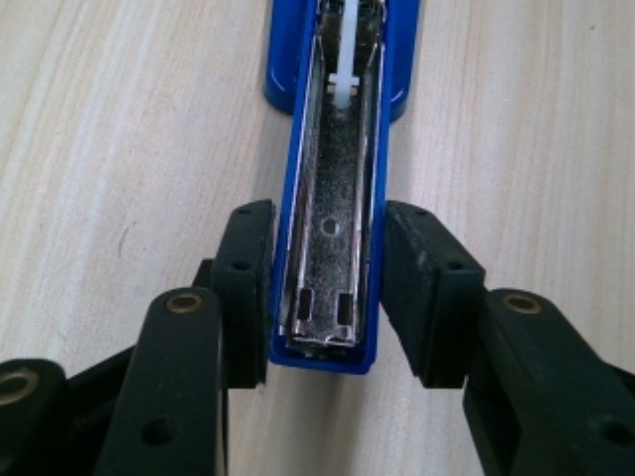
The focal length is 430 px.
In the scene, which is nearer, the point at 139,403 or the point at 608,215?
the point at 139,403

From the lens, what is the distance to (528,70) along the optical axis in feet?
0.532

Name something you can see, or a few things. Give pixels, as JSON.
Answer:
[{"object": "stapler", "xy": [376, 119]}]

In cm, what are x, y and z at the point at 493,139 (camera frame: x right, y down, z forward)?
(6.1, -3.4, 15.3)

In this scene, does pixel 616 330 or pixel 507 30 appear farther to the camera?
pixel 507 30

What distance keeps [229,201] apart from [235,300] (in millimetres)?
70

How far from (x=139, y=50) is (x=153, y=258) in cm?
7.7

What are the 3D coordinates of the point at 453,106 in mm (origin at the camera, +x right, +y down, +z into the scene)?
(48, -47, 155)

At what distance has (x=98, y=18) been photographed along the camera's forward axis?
0.504ft

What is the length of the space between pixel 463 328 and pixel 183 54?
13.4 cm

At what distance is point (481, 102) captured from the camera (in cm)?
15.7

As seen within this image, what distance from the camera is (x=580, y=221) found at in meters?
0.147

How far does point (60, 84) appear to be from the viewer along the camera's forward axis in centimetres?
14.5

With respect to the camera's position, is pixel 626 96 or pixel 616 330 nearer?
pixel 616 330

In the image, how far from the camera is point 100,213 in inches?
5.28

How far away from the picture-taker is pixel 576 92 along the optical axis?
0.529 feet

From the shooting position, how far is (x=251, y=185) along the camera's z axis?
0.461 ft

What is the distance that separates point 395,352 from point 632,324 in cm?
7.7
